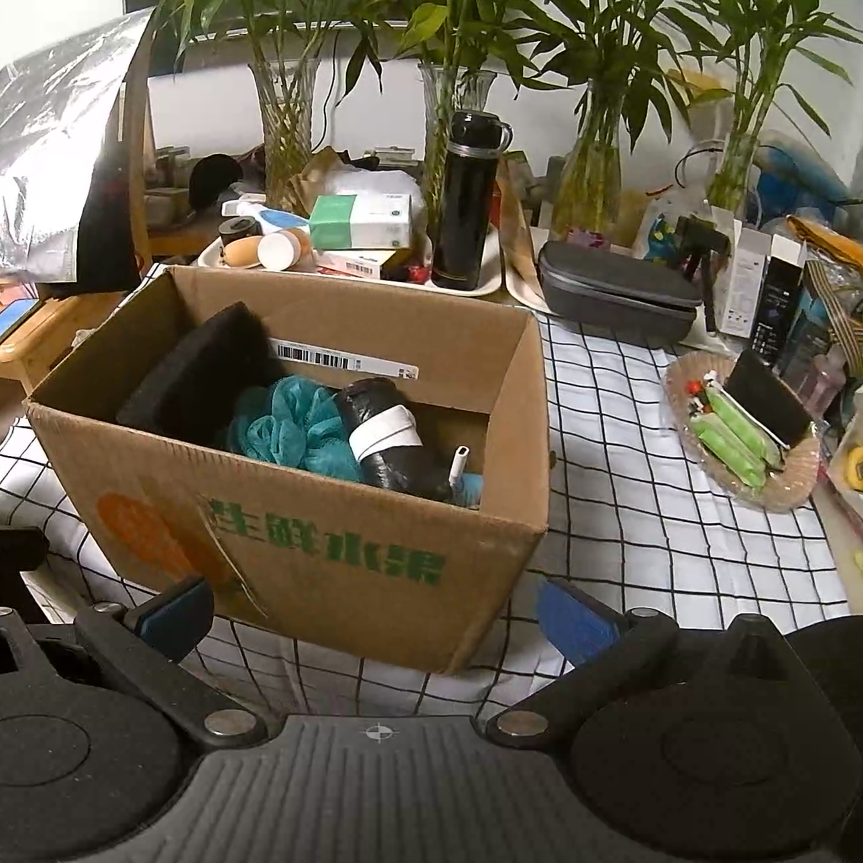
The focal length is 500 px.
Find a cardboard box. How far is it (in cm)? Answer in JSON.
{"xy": [364, 570], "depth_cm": 22.1}
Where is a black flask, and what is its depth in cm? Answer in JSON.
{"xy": [478, 139], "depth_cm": 47.1}
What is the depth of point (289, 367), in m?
0.347
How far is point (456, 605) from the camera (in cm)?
22.6
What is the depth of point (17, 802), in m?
0.033
